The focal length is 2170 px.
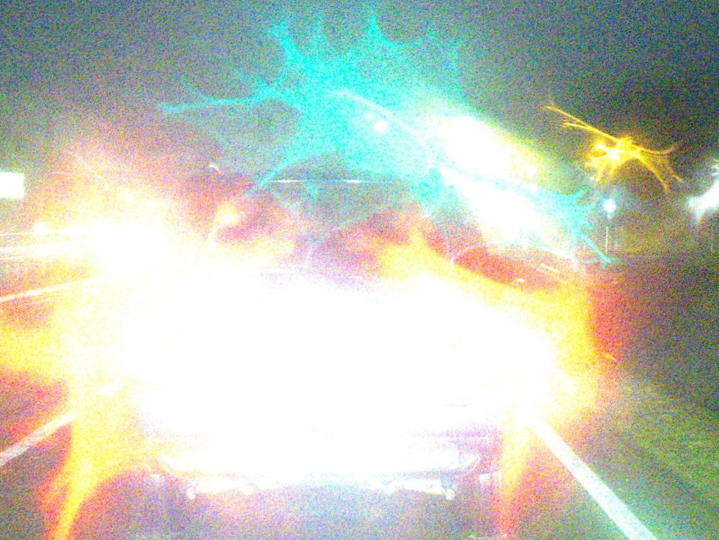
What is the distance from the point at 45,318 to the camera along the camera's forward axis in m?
9.11

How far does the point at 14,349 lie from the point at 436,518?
1905 millimetres

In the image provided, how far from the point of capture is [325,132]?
885 centimetres

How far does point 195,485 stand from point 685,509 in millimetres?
3158

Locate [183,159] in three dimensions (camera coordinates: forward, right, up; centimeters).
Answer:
(918, -75, 46)

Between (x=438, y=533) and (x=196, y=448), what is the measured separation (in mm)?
1074

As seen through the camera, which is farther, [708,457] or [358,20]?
[708,457]

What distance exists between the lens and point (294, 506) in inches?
356

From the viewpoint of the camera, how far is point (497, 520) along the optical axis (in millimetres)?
9088

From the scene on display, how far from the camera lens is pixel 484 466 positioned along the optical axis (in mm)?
9068

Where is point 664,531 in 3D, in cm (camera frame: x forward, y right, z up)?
(1065, 150, -127)

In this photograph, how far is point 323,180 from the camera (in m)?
9.20

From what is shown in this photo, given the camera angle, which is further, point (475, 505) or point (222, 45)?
point (475, 505)

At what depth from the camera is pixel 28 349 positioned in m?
9.05

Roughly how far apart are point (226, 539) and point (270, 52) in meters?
2.01

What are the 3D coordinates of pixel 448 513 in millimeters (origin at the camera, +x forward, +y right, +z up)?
(8965, 365, -995)

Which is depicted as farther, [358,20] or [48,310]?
[48,310]

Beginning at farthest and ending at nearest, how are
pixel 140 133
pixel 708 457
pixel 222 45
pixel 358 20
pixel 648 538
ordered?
pixel 708 457 → pixel 648 538 → pixel 140 133 → pixel 358 20 → pixel 222 45

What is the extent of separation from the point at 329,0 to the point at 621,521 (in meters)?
3.56

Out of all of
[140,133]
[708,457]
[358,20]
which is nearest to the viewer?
[358,20]

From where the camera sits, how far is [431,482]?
9.03 meters

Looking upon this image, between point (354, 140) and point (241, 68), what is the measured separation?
1.84ft

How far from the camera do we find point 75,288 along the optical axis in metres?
9.11
